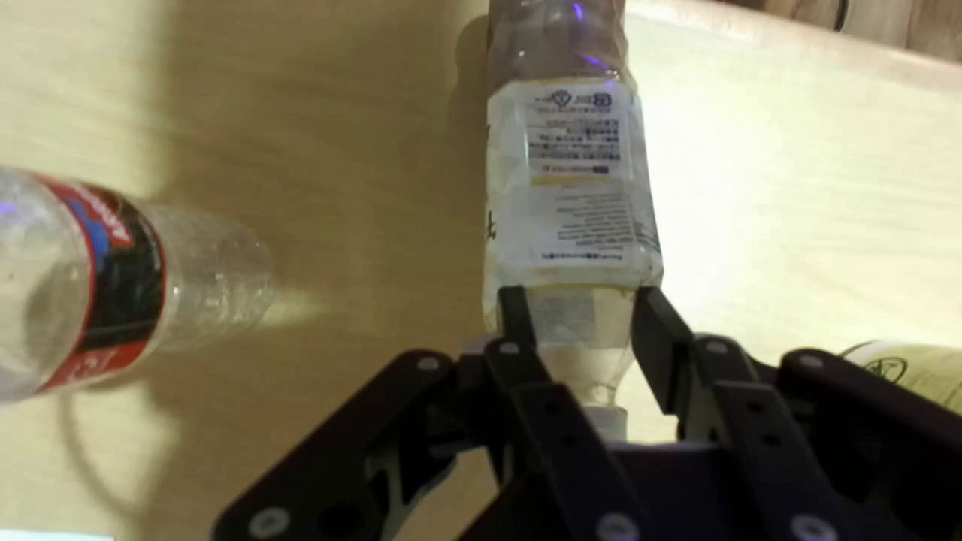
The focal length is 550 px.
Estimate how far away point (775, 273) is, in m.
0.304
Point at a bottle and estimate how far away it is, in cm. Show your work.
Location: (573, 249)
Endpoints: (487, 216), (654, 220)
Span in the image = sqrt((654 - 487)^2 + (220 - 216)^2) = 167 px
Real span: about 5.4 cm
Depth = focal length * real span / span in the image = 550 * 5.4 / 167 = 17.8 cm
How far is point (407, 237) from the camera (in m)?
0.303
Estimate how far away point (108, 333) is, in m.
0.159
